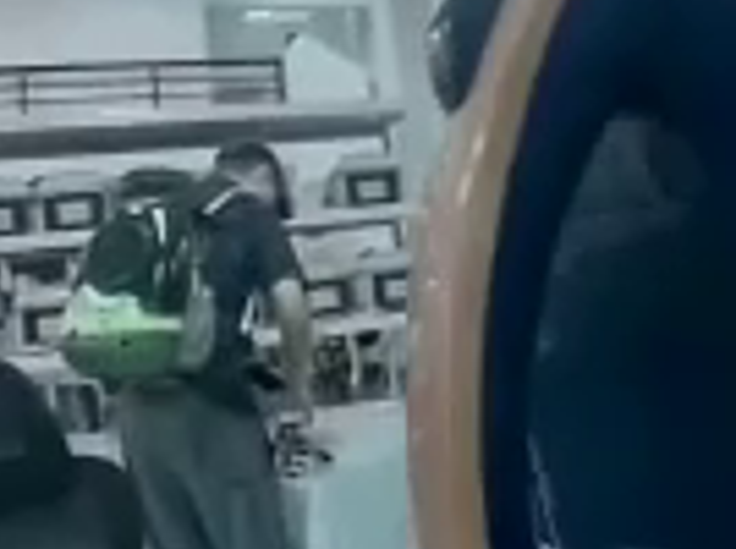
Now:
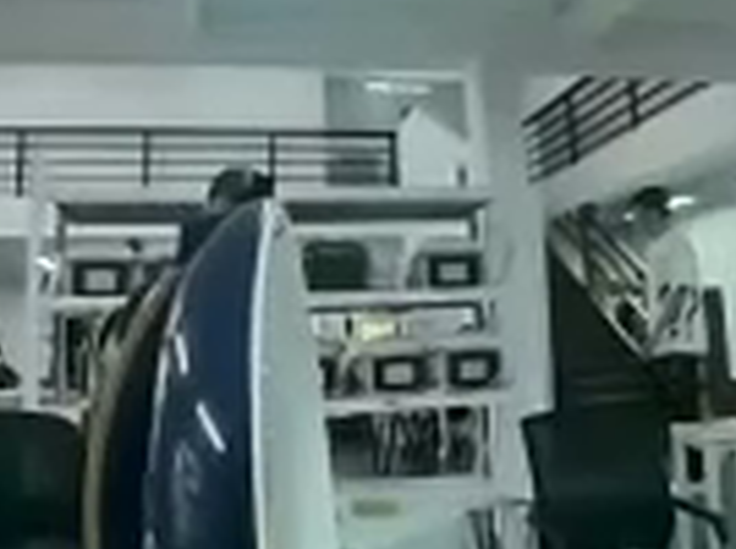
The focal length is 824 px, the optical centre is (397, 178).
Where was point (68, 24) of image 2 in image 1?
out of view
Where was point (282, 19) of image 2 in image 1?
out of view
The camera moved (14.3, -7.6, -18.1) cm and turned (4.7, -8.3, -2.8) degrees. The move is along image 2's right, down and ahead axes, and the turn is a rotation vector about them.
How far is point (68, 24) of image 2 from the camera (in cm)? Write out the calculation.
Same point in image 1: out of view, so can't triangulate
Depth ~ 358.0 cm
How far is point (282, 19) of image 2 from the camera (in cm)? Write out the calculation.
Same point in image 1: out of view, so can't triangulate
Depth ~ 386.6 cm
